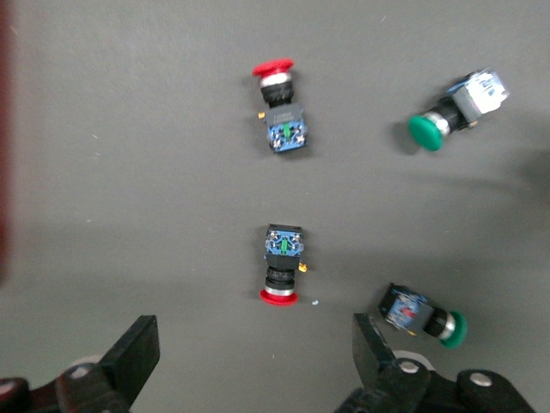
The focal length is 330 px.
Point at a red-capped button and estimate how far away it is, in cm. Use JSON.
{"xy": [270, 68], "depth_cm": 28.6}
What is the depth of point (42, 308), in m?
0.36
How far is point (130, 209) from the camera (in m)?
0.34
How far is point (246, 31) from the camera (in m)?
0.31
